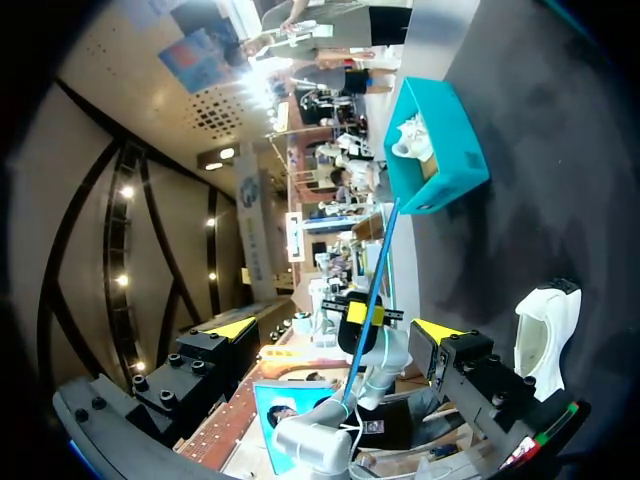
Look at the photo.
* **camera depth of the spot at pixel (230, 248):** 6.75 m
* **the spot at pixel (310, 155) camera distance:** 6.30 m
* **measured depth of the spot at pixel (295, 131):** 5.59 m
